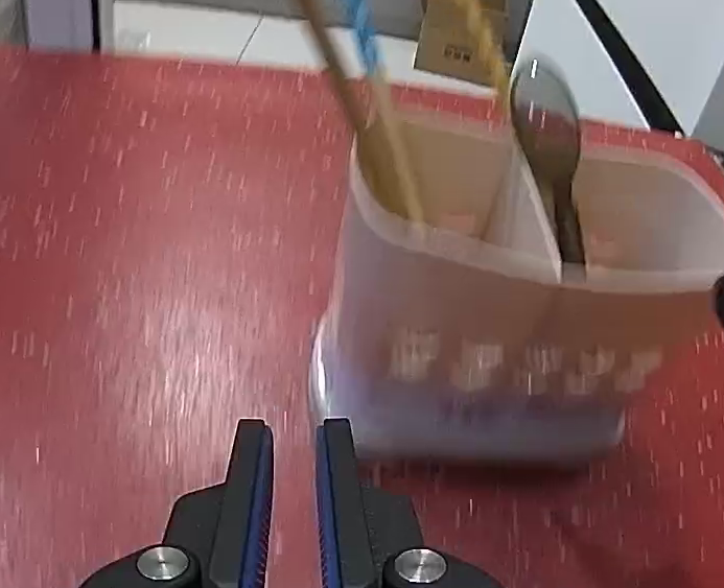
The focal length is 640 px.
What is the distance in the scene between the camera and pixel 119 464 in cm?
26.1

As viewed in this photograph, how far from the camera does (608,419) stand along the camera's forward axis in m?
0.28

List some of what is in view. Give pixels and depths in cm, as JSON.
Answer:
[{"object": "utensil holder", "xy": [519, 290], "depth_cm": 20.6}]

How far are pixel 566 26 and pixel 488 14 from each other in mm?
617

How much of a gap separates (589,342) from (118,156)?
12.96 inches

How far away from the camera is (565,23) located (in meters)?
1.11

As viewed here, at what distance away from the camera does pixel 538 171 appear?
245 millimetres

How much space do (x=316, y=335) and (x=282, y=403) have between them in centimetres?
4.6

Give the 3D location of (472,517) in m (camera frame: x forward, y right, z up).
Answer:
(0.276, 0.051, -0.100)

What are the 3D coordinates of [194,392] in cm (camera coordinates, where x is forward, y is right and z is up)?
(29.6, -7.8, -4.7)

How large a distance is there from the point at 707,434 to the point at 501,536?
0.497ft

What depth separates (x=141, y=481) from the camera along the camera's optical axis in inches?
10.14

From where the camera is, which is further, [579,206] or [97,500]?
[579,206]

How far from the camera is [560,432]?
0.919 feet

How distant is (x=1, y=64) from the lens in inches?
18.93

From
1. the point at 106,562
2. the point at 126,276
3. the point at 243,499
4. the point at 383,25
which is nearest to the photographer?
the point at 243,499

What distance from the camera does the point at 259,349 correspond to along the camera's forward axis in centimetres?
32.1

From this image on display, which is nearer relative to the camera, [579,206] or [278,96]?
[579,206]
